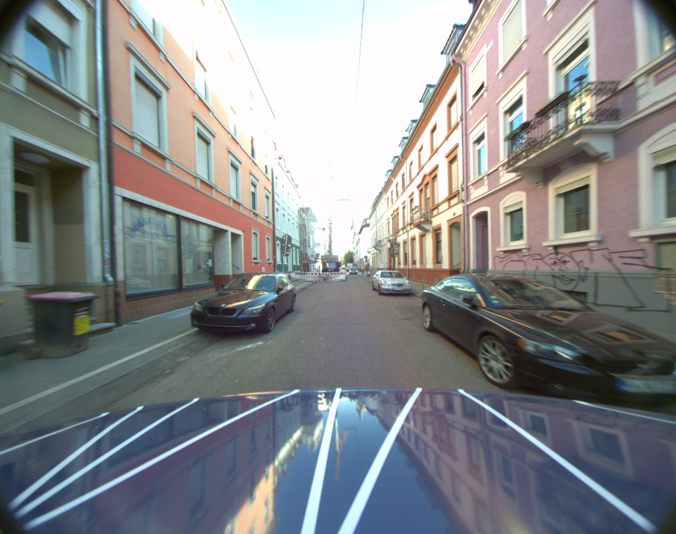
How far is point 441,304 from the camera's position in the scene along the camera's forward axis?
4.79m

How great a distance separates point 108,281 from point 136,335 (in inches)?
57.9

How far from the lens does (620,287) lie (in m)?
5.17

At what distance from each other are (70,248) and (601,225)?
12329mm

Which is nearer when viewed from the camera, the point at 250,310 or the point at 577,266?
the point at 250,310

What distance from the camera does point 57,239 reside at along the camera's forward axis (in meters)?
5.43

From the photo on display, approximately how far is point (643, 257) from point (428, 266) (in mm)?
12325

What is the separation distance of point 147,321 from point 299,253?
80.9ft

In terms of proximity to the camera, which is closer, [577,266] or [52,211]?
[52,211]

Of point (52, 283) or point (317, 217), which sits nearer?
point (52, 283)

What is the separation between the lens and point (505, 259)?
8.92m

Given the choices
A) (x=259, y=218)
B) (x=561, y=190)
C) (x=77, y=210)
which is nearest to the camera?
(x=77, y=210)

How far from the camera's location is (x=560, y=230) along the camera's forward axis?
6.73 meters

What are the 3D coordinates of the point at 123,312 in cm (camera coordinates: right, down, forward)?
(-566, 112, 623)

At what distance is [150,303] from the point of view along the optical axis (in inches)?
281

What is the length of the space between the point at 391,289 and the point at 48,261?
38.6 ft

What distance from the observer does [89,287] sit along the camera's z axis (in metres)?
5.45

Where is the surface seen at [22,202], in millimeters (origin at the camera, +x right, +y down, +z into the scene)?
(-6880, -1459, 5161)

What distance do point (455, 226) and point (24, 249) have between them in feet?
52.2

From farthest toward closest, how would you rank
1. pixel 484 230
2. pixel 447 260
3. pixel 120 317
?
pixel 447 260 → pixel 484 230 → pixel 120 317

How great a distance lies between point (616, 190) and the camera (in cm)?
526

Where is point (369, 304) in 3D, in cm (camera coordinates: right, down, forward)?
(134, 153, 1046)

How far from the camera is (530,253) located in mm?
7715
